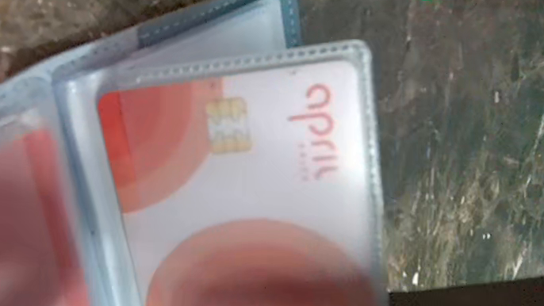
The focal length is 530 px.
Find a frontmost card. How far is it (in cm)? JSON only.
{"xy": [240, 146], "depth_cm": 10.6}
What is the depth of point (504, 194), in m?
0.33
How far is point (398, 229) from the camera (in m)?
0.23
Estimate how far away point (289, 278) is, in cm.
11.0
